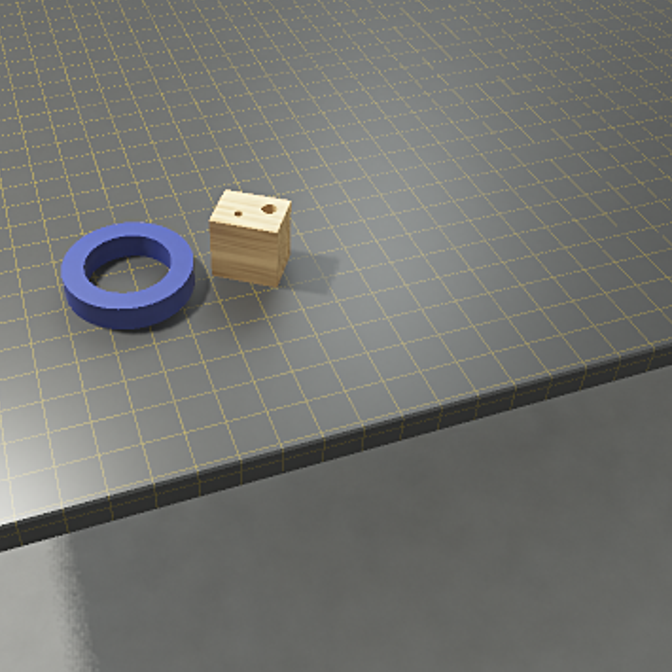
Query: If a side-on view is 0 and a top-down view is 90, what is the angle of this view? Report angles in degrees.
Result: 46
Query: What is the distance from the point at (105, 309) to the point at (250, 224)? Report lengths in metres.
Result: 0.140
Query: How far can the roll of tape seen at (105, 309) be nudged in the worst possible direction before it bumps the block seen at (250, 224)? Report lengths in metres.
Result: 0.015
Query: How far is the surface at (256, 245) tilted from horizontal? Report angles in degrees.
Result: 90
